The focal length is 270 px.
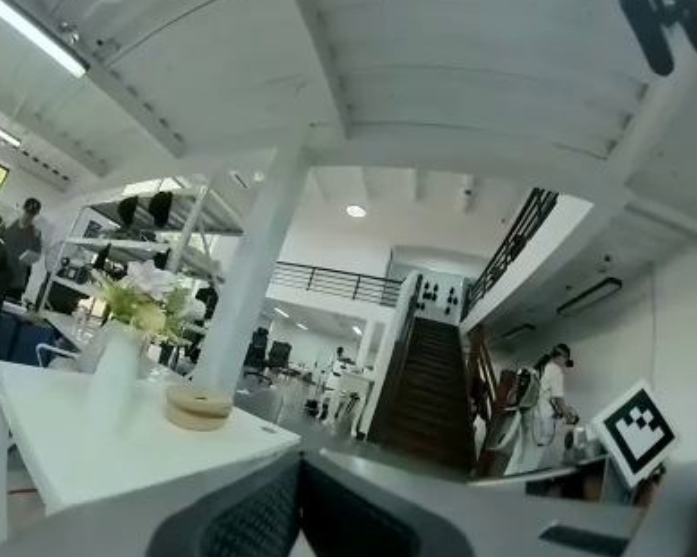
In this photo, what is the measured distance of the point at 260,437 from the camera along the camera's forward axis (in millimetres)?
716

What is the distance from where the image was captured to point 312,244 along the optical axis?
7.796 m

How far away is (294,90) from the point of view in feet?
6.272

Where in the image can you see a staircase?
(429, 387)

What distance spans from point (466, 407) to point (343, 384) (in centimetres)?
207.1

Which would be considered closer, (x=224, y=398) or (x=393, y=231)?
(x=224, y=398)

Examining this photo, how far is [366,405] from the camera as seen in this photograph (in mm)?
3123

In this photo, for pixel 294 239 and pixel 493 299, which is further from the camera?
pixel 294 239

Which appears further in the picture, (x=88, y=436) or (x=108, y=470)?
(x=88, y=436)

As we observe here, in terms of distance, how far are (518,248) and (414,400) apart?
2865 millimetres

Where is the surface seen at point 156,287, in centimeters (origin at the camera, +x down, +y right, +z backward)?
(0.8, -35.0, -42.2)

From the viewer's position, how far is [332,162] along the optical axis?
7.307 feet

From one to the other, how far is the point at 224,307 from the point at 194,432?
1.225m

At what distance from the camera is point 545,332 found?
4255 mm

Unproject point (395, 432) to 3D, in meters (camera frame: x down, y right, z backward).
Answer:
(2.017, 0.683, -3.277)

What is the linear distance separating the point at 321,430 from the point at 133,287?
315.9 cm

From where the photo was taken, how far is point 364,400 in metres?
3.150

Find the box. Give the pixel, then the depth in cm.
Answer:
(199, 407), 59.2 cm

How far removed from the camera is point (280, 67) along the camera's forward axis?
171.9cm
